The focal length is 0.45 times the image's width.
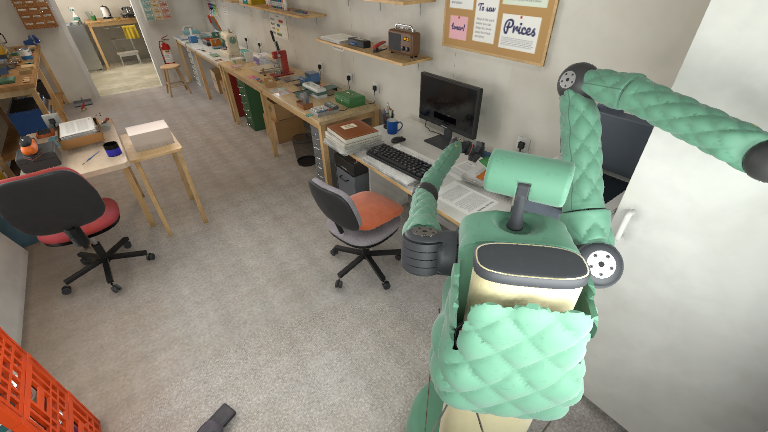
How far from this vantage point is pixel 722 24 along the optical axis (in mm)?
914

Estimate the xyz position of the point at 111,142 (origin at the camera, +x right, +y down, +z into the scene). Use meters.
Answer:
(-1.878, -0.506, 2.463)

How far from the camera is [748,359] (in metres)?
1.142

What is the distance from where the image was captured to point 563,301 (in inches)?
31.47

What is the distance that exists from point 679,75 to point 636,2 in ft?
2.126

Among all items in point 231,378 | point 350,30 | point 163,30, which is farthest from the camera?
point 163,30

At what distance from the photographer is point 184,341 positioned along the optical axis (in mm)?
2131

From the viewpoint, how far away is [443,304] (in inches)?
44.69

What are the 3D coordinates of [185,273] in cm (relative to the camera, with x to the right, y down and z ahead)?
(-144.0, 41.7, 259.3)

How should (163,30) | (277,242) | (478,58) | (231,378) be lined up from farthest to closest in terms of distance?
(163,30)
(277,242)
(478,58)
(231,378)

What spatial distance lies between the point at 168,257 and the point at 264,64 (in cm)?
256.4

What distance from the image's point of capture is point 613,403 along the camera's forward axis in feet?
5.368

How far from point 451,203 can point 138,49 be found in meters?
9.371

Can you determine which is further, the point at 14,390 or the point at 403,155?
the point at 403,155

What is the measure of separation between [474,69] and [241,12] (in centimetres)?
414.1

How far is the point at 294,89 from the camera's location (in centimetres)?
348.1

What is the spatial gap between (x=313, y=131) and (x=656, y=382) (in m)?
2.862

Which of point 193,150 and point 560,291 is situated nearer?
point 560,291

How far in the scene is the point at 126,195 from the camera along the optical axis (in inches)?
136.51

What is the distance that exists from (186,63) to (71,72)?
5.474 feet

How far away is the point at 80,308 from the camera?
234.7 cm

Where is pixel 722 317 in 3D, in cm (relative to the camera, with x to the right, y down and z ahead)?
(109.6, 32.9, 115.7)

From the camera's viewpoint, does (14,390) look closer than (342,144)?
Yes
